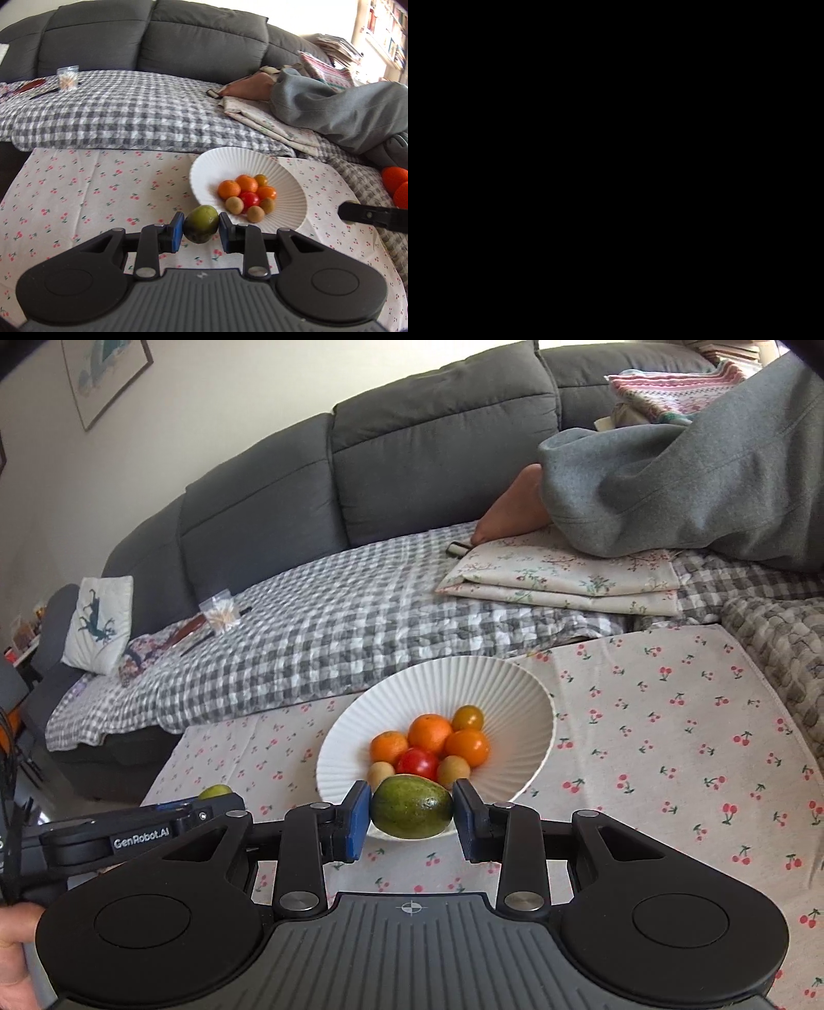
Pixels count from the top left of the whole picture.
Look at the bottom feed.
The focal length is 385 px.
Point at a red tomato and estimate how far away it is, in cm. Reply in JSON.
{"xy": [416, 763], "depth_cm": 31.2}
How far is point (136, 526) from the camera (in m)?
1.20
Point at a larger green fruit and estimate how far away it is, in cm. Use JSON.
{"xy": [412, 807], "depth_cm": 12.6}
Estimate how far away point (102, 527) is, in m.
1.21
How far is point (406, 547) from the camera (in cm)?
77.1
